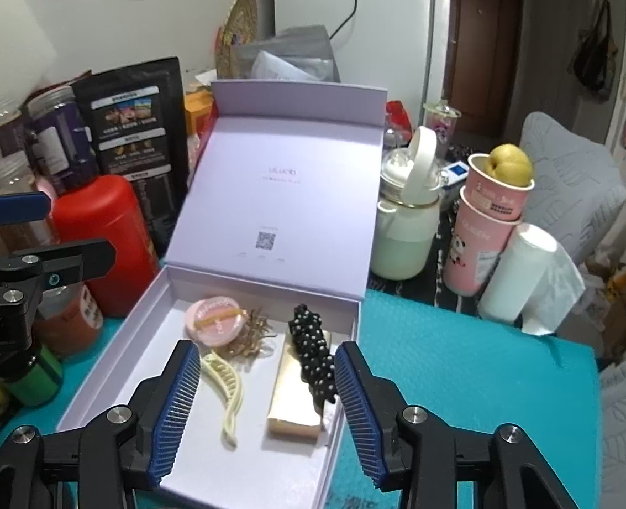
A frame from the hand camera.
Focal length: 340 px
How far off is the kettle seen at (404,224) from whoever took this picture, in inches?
15.1 in
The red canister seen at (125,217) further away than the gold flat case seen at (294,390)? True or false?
true
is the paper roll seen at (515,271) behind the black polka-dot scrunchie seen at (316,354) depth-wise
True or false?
true
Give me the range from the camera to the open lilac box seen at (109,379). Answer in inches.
10.4 in
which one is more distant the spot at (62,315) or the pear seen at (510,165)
the pear seen at (510,165)
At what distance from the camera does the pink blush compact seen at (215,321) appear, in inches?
12.7 in
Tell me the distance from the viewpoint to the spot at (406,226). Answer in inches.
15.1 in
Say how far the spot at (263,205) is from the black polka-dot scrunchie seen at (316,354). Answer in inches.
7.0 in
